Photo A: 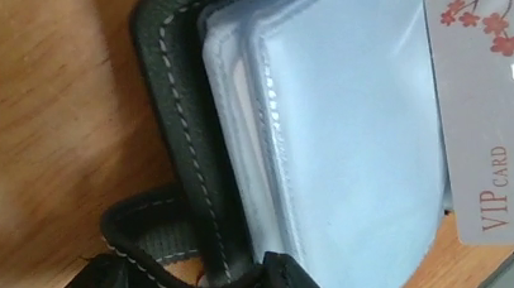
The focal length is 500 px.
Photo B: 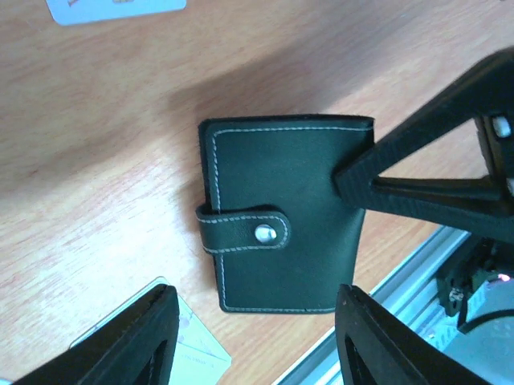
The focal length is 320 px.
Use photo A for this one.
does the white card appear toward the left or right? right
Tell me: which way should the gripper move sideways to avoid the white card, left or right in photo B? right
